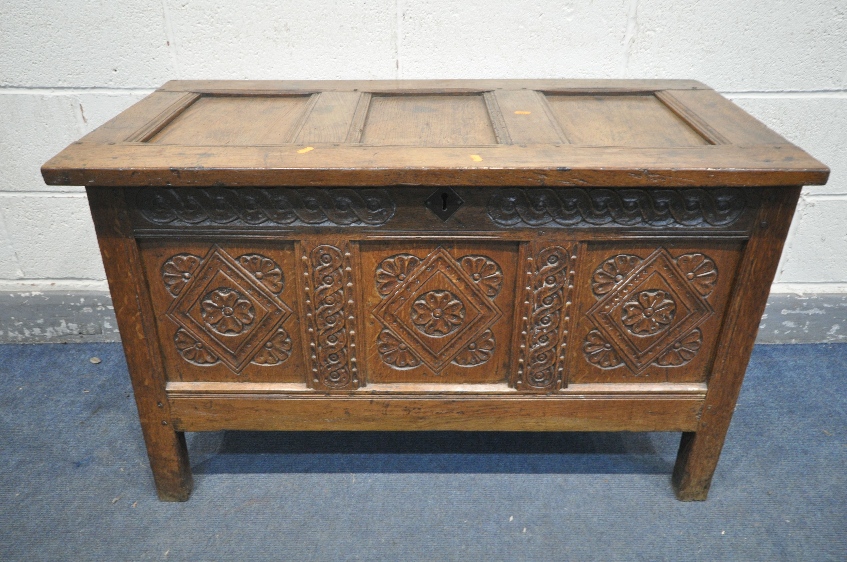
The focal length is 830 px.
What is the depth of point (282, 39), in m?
1.662
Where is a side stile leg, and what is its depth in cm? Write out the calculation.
Location: (140, 342)
Opposite edges: (102, 187), (176, 499)
Apparent size = √((176 − 102)² + (499 − 187)²) = 321 px
Actual size ≈ 52.4 cm
Distance from the camera = focal length × actual size ÷ apparent size = 830 × 52.4 ÷ 321 = 135.5 cm
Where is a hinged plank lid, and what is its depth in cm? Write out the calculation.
Location: (433, 139)
Opposite edges: (47, 162), (824, 168)
Apparent size = √((824 − 47)² + (168 − 162)²) = 777 px
Actual size ≈ 121.9 cm
Distance from the camera = focal length × actual size ÷ apparent size = 830 × 121.9 ÷ 777 = 130.2 cm
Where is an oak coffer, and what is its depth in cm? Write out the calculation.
Location: (439, 257)
Opposite edges: (107, 257), (777, 257)
Apparent size = 777 − 107 = 670 px
Actual size ≈ 107.3 cm
Distance from the camera = focal length × actual size ÷ apparent size = 830 × 107.3 ÷ 670 = 132.9 cm
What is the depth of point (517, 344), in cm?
136.4
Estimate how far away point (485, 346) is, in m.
1.378
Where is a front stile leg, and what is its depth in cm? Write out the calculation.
Location: (734, 344)
Opposite edges: (686, 499), (785, 187)
Apparent size = √((785 − 686)² + (499 − 187)²) = 327 px
Actual size ≈ 53.2 cm
Distance from the camera = focal length × actual size ÷ apparent size = 830 × 53.2 ÷ 327 = 135.0 cm
